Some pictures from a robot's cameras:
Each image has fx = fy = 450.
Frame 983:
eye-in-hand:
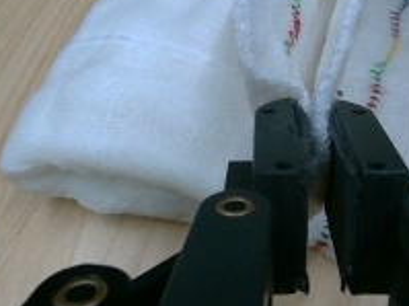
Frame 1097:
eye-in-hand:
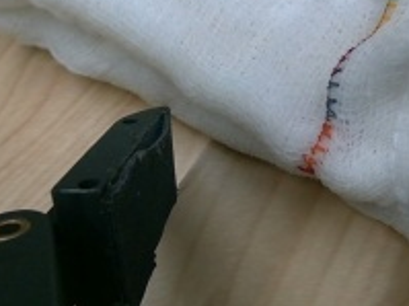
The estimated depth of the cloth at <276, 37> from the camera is 8.8cm.
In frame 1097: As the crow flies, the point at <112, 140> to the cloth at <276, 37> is 3.7cm.
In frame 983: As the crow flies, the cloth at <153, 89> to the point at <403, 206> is 9.3cm.
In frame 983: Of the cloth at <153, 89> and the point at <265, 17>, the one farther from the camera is the cloth at <153, 89>.
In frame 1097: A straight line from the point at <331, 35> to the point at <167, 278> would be 6.3cm long.
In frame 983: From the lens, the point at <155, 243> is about 14.9cm away.
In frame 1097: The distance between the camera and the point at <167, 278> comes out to 10.1cm.
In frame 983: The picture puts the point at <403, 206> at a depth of 6.9cm.
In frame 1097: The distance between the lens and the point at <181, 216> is 10.6cm.
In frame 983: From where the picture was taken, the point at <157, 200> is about 14.5cm away.
